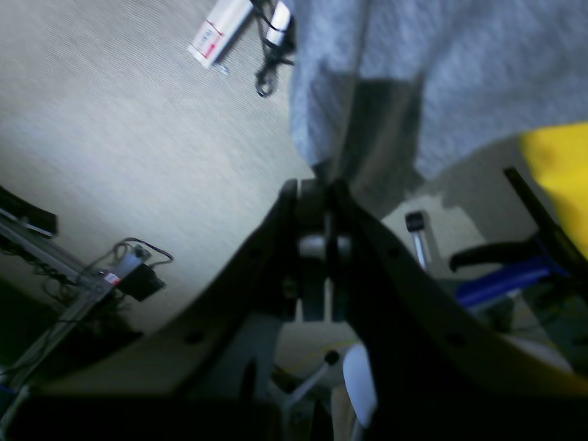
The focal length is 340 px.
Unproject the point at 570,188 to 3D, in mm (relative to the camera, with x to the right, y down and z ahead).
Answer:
(155, -18, 175)

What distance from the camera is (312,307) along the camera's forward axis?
10.4 centimetres

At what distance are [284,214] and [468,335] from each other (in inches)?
2.31

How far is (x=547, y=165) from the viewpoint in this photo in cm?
17.4

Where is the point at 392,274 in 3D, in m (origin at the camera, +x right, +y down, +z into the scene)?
(0.022, 0.012, 0.074)

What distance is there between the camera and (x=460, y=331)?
0.191 ft

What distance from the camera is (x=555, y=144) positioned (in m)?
0.17

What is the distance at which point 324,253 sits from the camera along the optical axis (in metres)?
0.10

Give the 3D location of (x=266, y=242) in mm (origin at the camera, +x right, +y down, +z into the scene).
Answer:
(-7, 6, 89)

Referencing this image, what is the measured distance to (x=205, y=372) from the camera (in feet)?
0.17

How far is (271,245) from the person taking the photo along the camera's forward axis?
0.287 ft

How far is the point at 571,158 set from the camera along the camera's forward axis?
0.17m

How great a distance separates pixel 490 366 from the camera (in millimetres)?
51
